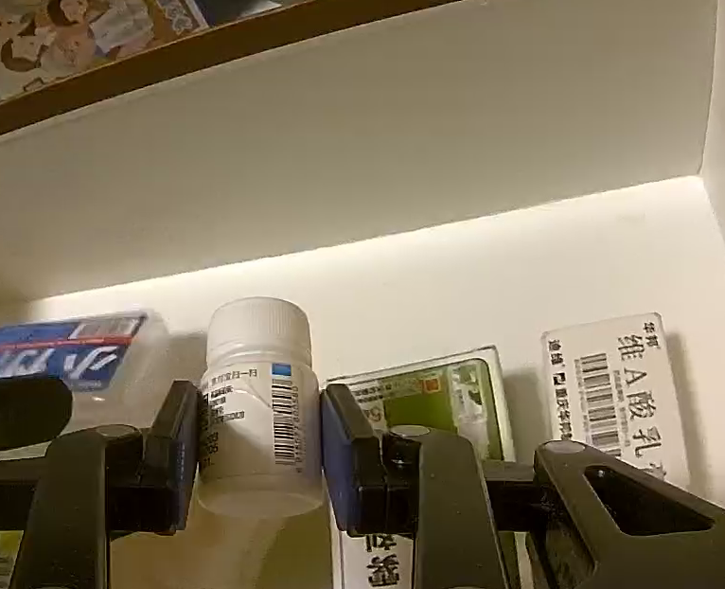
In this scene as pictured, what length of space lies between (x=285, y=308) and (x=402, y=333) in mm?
116

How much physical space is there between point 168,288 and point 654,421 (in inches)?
8.01

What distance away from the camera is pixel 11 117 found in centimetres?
21.4

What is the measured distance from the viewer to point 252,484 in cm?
12.2

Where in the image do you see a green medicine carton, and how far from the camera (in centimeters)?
(426, 404), 21.4 centimeters

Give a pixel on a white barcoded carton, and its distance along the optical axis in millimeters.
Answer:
(614, 409), 201 millimeters

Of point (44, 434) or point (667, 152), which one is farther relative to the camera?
point (667, 152)

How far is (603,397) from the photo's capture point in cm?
20.3

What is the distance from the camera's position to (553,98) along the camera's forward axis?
8.56 inches

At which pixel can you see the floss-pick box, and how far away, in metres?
(72, 353), 0.244 metres

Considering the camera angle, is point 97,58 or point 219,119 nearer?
point 219,119

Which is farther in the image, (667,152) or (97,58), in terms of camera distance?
(97,58)

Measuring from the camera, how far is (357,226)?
27.6 cm

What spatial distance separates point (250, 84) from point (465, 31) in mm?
67

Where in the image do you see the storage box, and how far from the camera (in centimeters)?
(355, 106), 21.7 centimeters

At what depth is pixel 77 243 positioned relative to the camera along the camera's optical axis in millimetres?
278

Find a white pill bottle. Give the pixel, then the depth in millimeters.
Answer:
[260, 409], 131 millimeters

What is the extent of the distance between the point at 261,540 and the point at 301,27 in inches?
6.18

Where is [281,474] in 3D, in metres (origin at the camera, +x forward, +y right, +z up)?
(0.124, -0.014, -0.032)

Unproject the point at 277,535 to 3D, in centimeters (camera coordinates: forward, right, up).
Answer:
(22.1, -2.6, -7.8)

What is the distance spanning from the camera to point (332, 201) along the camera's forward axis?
0.853 ft

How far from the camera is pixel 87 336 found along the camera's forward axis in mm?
249
